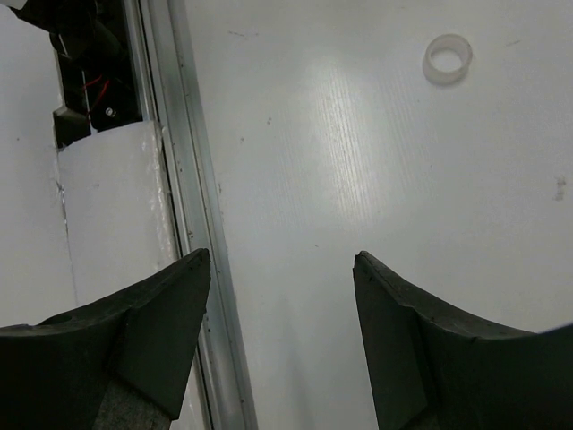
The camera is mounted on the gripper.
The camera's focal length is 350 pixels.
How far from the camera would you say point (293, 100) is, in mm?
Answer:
around 436 millimeters
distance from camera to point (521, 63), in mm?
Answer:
around 397 millimeters
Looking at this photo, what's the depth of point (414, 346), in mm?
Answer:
around 72 millimeters
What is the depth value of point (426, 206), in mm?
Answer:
around 401 millimeters
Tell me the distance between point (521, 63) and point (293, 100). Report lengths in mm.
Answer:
around 266 millimeters
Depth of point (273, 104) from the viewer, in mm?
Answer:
around 439 millimeters
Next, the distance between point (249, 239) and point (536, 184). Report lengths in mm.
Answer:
around 333 millimeters
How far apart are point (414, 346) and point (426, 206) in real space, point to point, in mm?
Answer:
around 353 millimeters
